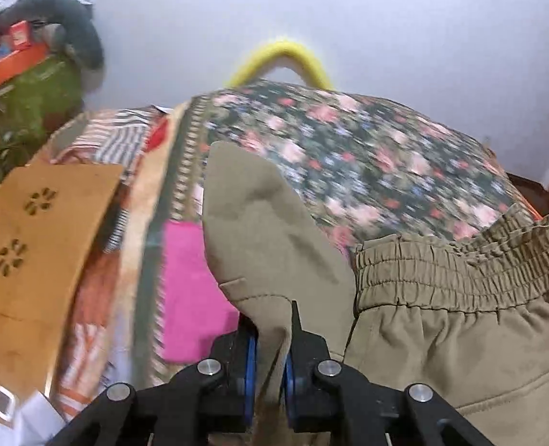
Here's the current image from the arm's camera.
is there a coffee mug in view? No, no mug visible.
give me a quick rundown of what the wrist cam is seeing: A black gripper is holding up a piece of olive-beige fabric with a gathered elastic part, over patterned floral cloth on a pale surface.
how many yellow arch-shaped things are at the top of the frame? There's one yellow arch.
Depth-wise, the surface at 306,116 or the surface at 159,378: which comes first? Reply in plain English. The closer one is the surface at 159,378.
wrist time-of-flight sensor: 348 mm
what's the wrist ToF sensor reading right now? It's reading 348 mm.
